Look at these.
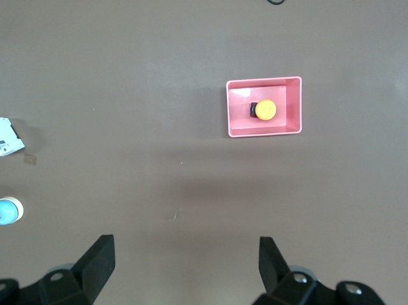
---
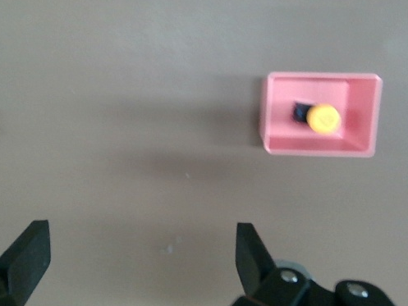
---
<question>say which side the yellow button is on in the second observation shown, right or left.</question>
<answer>right</answer>
